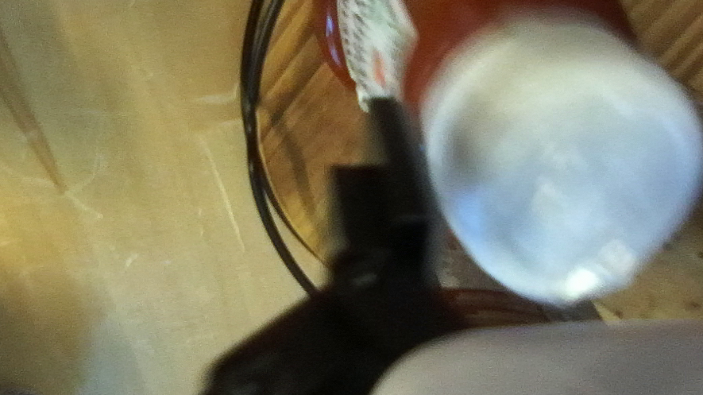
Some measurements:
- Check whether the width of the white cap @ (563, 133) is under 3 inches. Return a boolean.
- true
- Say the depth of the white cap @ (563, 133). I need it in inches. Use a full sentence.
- Relative to the camera, the white cap @ (563, 133) sits at a depth of 6.0 inches.
